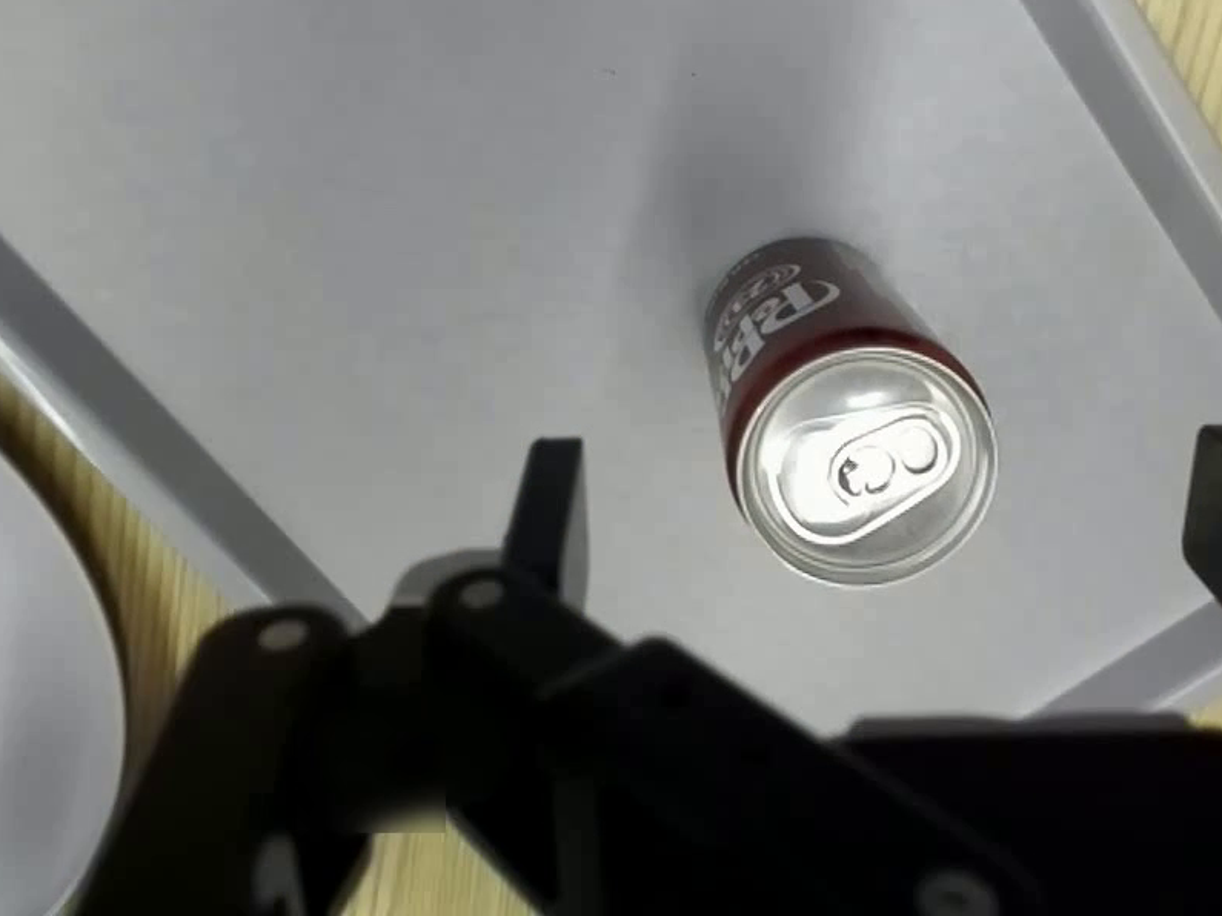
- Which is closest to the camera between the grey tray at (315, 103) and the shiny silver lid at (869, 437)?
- the shiny silver lid
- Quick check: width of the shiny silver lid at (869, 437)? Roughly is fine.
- 0.05 metres
